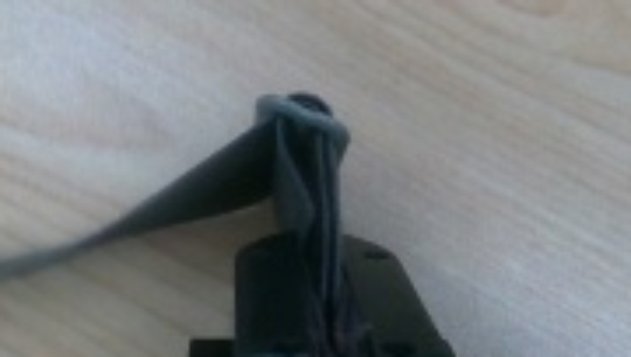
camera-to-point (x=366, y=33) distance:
132 millimetres
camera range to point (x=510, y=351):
115 millimetres
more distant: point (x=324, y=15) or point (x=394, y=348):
point (x=324, y=15)
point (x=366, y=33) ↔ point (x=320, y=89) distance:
13 millimetres
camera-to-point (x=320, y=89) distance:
127 millimetres
